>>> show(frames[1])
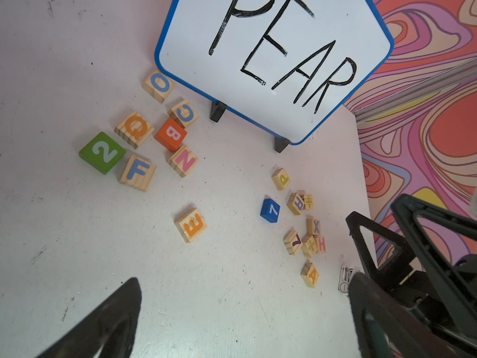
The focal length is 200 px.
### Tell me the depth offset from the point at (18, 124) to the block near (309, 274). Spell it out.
One hundred ninety-nine millimetres.

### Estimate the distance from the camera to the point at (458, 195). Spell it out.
Five hundred fifty-eight millimetres.

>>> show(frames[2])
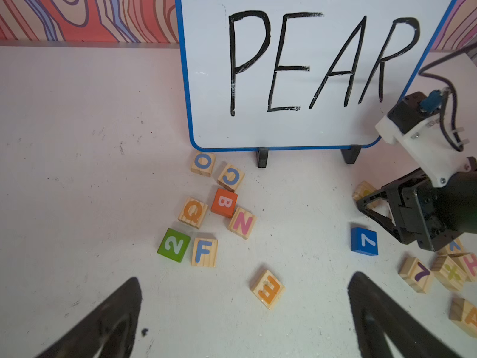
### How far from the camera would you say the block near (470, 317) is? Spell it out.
Two hundred fifty-six millimetres.

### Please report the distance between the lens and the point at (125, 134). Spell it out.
Three hundred eight millimetres.

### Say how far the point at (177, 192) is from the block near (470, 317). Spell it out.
Four hundred six millimetres.

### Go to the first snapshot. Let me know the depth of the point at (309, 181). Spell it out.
Four hundred sixty-six millimetres.

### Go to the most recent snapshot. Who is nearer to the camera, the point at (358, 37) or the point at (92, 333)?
The point at (92, 333).

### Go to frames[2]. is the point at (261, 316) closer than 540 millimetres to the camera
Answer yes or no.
Yes.

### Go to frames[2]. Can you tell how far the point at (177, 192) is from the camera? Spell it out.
Two hundred eighty-three millimetres.

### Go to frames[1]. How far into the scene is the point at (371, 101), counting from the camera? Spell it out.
Seven hundred twenty-eight millimetres.

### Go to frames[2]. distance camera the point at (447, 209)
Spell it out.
Two hundred five millimetres.

